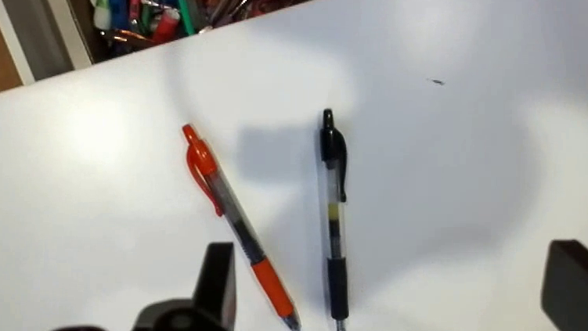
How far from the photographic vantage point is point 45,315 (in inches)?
12.78

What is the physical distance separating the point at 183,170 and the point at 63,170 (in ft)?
0.213

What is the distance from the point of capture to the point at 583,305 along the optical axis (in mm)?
139

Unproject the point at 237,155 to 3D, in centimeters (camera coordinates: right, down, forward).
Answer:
(-3.2, -0.6, 32.6)

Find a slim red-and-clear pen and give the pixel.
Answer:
[239, 226]

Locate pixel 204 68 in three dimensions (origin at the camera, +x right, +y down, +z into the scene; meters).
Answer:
(-0.049, -0.053, 0.316)

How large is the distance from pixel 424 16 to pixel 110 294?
0.787 ft

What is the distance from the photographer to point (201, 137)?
1.053 ft

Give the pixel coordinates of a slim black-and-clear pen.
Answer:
(333, 226)

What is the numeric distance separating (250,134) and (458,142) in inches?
4.90

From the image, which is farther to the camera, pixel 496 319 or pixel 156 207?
pixel 496 319

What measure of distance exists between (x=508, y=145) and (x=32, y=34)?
47.8 centimetres

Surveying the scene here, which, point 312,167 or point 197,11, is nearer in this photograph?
point 312,167

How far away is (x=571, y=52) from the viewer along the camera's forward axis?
13.71 inches

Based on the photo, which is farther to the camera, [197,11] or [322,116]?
[197,11]

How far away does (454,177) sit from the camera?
13.74 inches

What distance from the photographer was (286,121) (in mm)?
327

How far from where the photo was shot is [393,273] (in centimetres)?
35.3

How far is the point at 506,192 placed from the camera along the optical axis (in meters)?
0.356
